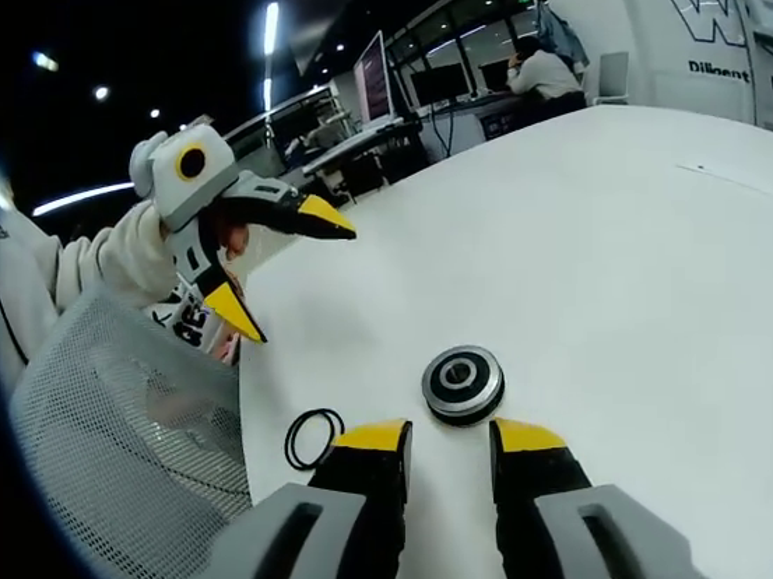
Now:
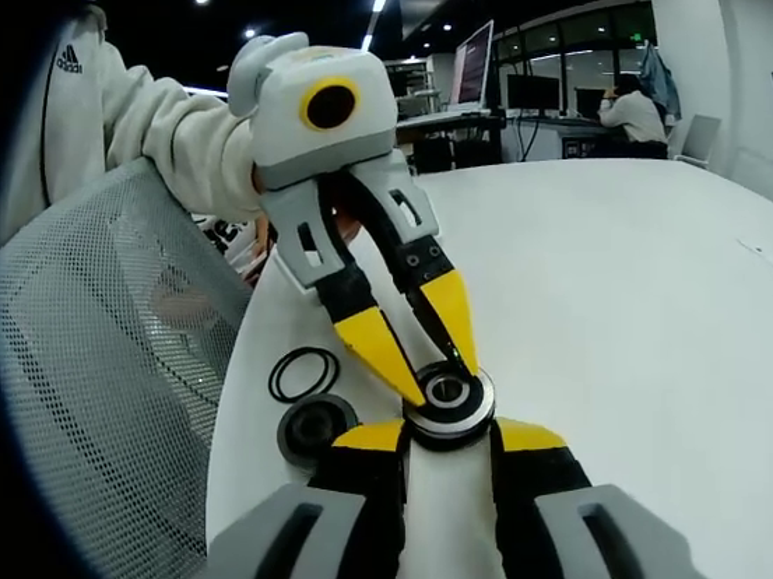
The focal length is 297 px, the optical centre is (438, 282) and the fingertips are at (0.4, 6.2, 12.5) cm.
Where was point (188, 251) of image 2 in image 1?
[164, 352]
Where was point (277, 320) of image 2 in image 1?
[273, 391]
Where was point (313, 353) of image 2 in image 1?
[316, 415]
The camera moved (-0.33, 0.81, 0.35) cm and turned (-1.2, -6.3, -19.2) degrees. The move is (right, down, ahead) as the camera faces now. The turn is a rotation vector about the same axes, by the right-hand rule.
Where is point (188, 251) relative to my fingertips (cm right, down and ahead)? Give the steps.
Match in image 1: (164, 352)
Lens distortion: too large to triangulate
Estimated depth ≈ 20.4 cm
Right of the camera ≈ -23.6 cm
Down from the camera ≈ -2.9 cm
Offset = (right, down, depth) − fingertips = (-23.6, -2.9, 20.4) − (0.4, 6.2, 12.5) = (-24.0, -9.1, 7.9) cm
Between the fingers? no
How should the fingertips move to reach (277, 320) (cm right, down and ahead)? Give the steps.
Match in image 1: (273, 391)
Lens distortion: too large to triangulate
Estimated depth ≈ 21.3 cm
Right of the camera ≈ -13.0 cm
Down from the camera ≈ 3.1 cm
Offset = (right, down, depth) − fingertips = (-13.0, 3.1, 21.3) − (0.4, 6.2, 12.5) = (-13.4, -3.1, 8.8) cm
Between the fingers? no
